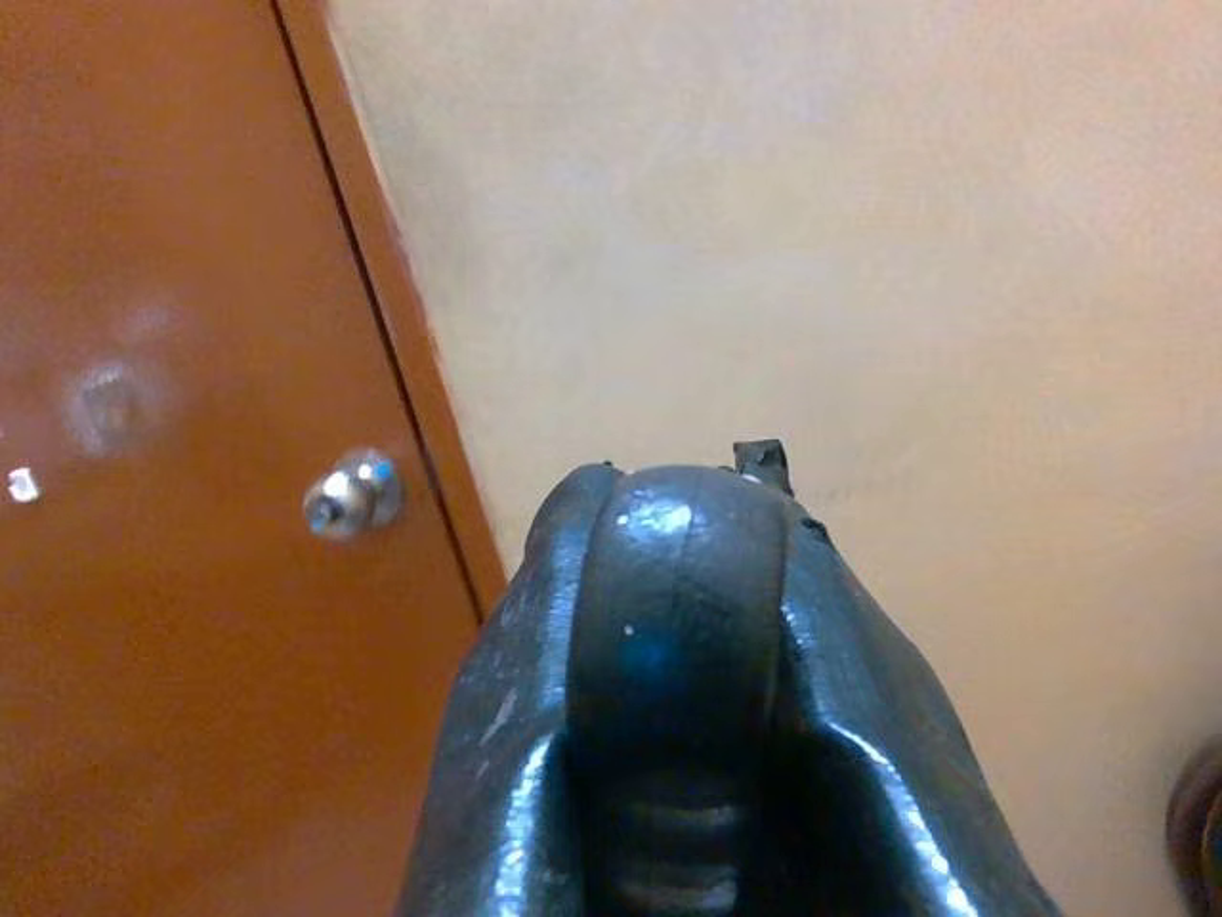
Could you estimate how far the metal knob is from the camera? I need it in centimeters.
It's 58.4 cm away.

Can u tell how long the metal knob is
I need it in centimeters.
Somewhere around 7.9 cm.

